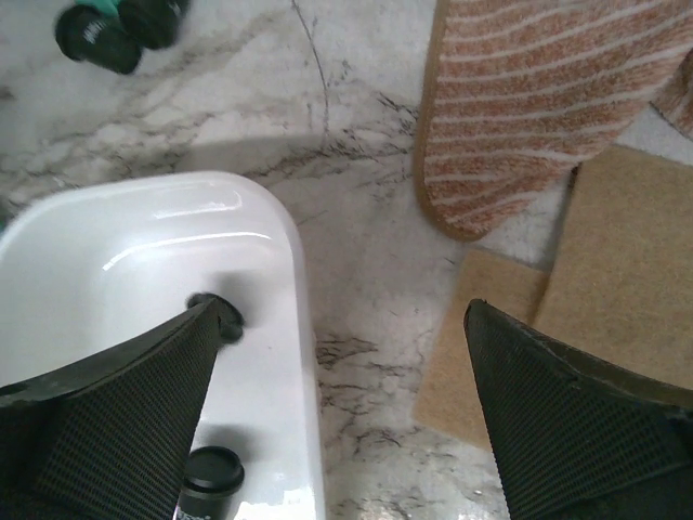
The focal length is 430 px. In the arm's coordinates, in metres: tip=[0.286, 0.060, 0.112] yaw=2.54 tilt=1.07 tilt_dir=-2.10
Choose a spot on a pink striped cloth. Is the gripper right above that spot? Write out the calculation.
Pink striped cloth: at (537, 81)
Going straight down, the gripper lands at: (362, 326)
Gap right in the picture ≈ 0.099 m
Gap up in the picture ≈ 0.126 m
Picture right, in the arm's axes = (cos(yaw), sin(yaw)) = (cos(2.54), sin(2.54)) = (-0.824, 0.566)
Picture up, in the arm's axes = (-sin(yaw), cos(yaw)) = (-0.566, -0.824)
Move = gap right × picture right + gap up × picture up = 0.099 × (-0.824, 0.566) + 0.126 × (-0.566, -0.824) = (-0.153, -0.048) m
New position = tip + move = (0.286, 0.060) + (-0.153, -0.048) = (0.133, 0.012) m
Length of the move = √((-0.153)² + (-0.048)²) = 0.160 m
Lined up (within 0.02 m)? 0.160 ≥ 0.02, so no
